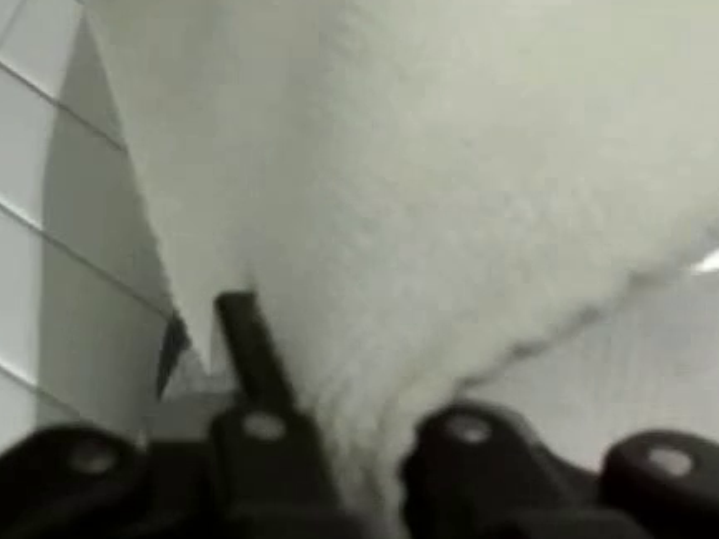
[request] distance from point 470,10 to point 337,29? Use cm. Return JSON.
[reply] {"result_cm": 1.7}
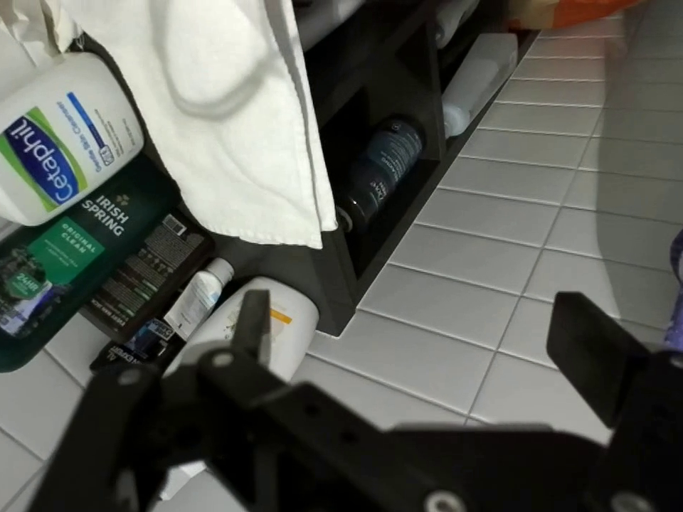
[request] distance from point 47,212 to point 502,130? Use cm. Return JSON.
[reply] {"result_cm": 60.4}
